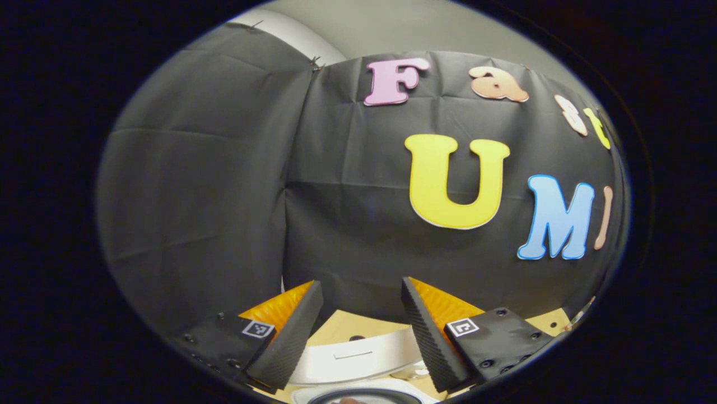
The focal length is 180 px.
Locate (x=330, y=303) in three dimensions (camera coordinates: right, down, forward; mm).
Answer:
(-124, 490, 657)

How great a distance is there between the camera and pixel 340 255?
62.7 centimetres

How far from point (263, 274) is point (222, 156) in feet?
1.76

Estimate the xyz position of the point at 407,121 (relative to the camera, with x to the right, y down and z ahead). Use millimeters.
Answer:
(171, -332, 558)

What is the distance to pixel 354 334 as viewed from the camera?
0.49m

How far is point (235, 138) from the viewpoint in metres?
0.49

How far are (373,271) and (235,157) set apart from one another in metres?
0.67

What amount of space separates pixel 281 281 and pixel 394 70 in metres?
1.20

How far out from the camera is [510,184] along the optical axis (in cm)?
40.2

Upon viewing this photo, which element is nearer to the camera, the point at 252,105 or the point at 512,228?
the point at 512,228

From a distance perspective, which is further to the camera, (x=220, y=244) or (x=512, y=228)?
(x=220, y=244)

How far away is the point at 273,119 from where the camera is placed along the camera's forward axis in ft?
2.03

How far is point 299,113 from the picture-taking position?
29.05 inches

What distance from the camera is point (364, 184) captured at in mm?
596

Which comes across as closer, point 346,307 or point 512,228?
point 512,228

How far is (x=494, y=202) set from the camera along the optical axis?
0.42 metres

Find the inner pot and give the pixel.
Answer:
(364, 395)

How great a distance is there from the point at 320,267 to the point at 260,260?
246 millimetres
